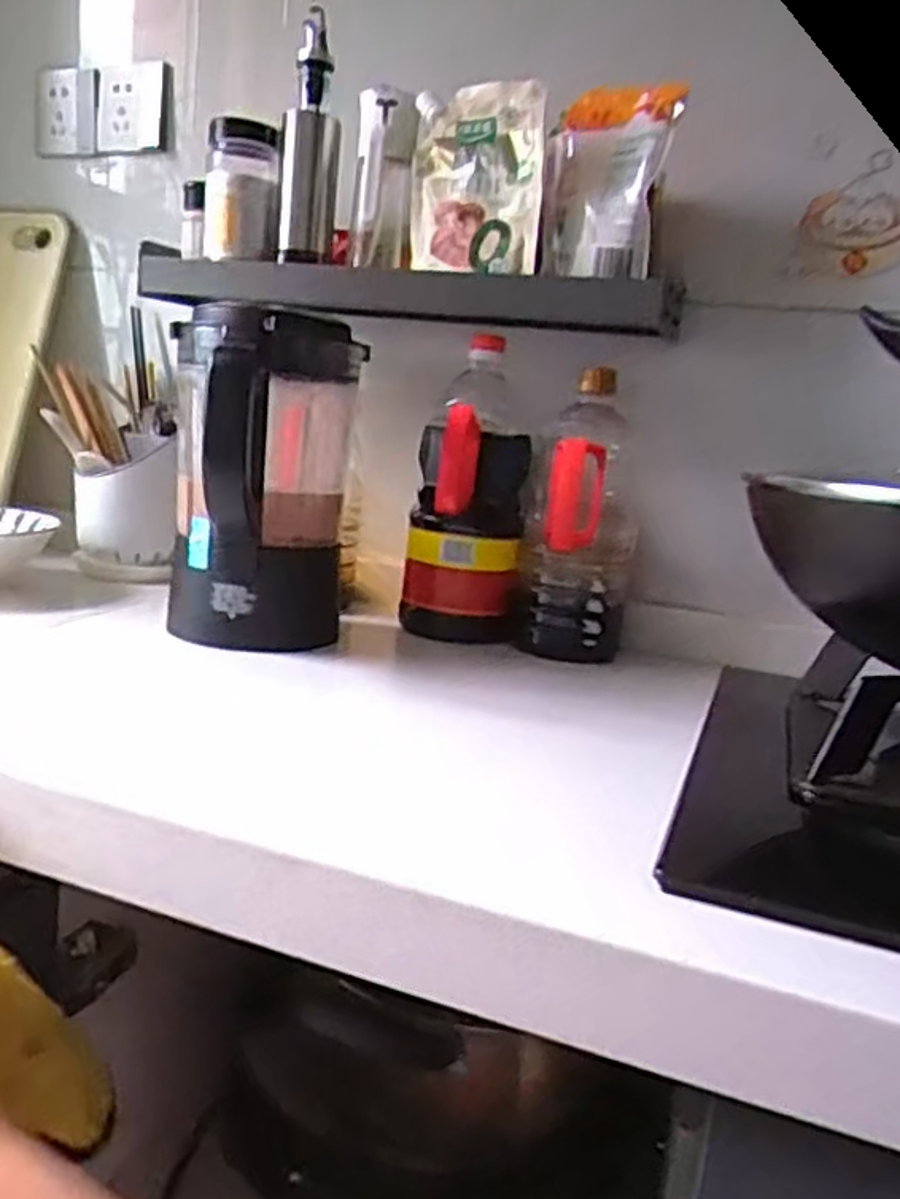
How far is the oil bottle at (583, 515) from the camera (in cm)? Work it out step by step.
Endpoints: (598, 367), (568, 662)
True size ≈ 26.7 cm
Size in the image = √((598 - 568)² + (662 - 367)²) = 297 px
Focal length ≈ 940 px
Depth = focal length × true size / size in the image = 940 × 26.7 / 297 = 84.5 cm
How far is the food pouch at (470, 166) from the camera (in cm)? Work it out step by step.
Endpoints: (477, 83), (477, 272)
True size ≈ 16.5 cm
Size in the image = 272 - 83 = 189 px
Depth = focal length × true size / size in the image = 940 × 16.5 / 189 = 82.1 cm
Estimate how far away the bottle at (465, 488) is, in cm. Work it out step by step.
Endpoints: (490, 333), (451, 642)
True size ≈ 28.9 cm
Size in the image = √((490 - 451)² + (642 - 333)²) = 311 px
Depth = focal length × true size / size in the image = 940 × 28.9 / 311 = 87.4 cm
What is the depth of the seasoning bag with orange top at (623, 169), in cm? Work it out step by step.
Endpoints: (625, 86), (583, 278)
True size ≈ 17.0 cm
Size in the image = √((625 - 583)² + (278 - 86)²) = 197 px
Depth = focal length × true size / size in the image = 940 × 17.0 / 197 = 81.1 cm
